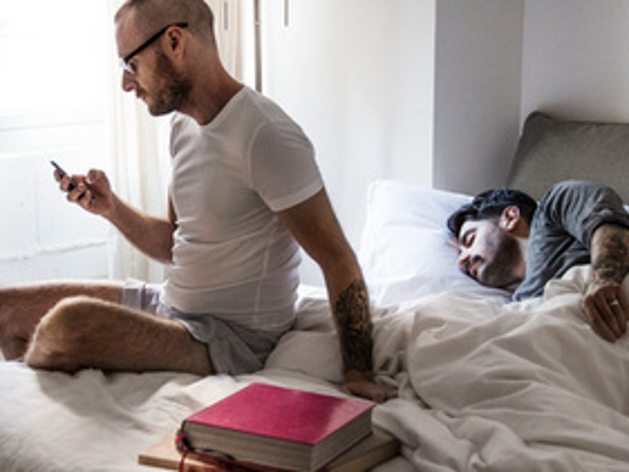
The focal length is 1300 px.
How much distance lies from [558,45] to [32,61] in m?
1.56

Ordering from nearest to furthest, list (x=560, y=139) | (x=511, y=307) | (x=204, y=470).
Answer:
(x=204, y=470) < (x=511, y=307) < (x=560, y=139)

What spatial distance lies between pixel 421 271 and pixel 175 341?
0.73 meters

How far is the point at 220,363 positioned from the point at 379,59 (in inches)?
60.2

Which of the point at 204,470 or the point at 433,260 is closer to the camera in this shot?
the point at 204,470

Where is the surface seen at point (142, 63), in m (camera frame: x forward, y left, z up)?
(2.61, 0.35, 0.35)

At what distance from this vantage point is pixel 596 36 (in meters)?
3.65

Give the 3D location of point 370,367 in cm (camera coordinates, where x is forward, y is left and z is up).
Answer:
(244, -10, -25)

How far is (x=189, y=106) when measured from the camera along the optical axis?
2.62m

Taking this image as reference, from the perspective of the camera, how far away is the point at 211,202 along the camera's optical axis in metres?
2.61

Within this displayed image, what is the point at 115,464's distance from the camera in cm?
202

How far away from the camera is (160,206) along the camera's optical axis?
13.3 ft

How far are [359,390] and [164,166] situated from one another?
73.2 inches

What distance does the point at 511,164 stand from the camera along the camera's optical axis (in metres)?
3.83

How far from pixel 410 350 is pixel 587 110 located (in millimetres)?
1562

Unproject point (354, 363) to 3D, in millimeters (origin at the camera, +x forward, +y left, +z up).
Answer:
(2442, -74, -238)

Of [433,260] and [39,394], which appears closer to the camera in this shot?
[39,394]

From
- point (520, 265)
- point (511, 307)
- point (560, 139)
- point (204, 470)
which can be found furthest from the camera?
point (560, 139)

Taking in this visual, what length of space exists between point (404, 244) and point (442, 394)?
0.93 metres

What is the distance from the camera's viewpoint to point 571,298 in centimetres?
242

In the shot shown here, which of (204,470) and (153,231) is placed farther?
(153,231)

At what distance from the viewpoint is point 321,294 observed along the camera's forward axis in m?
2.95

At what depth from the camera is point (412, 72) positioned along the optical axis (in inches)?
145
